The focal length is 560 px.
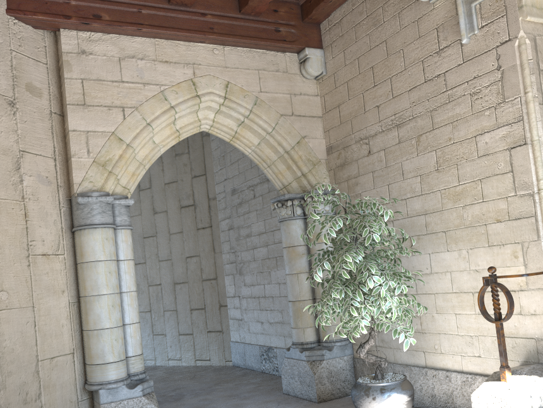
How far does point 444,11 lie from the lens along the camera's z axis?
12.1 feet

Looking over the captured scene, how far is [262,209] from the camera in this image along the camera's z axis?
601 cm

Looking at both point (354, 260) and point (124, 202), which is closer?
point (354, 260)

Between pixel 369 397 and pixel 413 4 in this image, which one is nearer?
pixel 369 397

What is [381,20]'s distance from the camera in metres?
4.22

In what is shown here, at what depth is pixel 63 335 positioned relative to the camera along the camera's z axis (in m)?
3.72

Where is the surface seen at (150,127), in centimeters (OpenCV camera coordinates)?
(-90, -56, 419)

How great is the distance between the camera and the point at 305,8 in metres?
4.79

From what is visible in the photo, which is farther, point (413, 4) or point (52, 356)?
point (413, 4)

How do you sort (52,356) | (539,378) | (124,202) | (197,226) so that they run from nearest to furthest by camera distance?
1. (539,378)
2. (52,356)
3. (124,202)
4. (197,226)

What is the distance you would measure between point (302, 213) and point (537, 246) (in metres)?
2.09

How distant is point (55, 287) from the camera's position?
373cm

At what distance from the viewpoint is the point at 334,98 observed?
4773 millimetres

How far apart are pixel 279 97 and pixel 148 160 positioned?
1240mm

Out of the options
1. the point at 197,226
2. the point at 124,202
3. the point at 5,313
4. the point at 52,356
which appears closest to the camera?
the point at 5,313

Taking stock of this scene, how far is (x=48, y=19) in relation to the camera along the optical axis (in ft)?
12.7

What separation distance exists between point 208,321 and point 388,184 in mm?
3742

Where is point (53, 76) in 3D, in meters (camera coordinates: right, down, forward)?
(-1.56, -0.90, 4.06)

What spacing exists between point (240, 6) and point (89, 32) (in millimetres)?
1199

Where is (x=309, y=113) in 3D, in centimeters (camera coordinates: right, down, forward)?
(32, -78, 489)

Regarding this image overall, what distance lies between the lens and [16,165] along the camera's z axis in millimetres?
3586

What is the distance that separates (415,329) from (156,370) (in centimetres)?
423

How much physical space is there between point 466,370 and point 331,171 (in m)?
2.02
